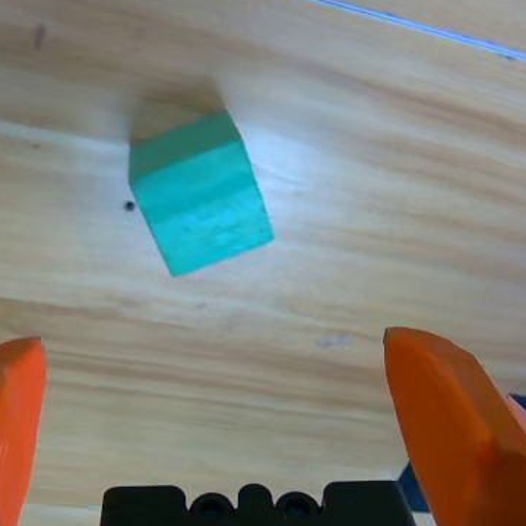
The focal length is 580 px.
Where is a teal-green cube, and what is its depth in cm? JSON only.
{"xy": [192, 181], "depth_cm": 19.2}
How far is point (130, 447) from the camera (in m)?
0.316
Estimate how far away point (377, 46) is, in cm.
21.0
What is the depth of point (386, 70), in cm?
21.5
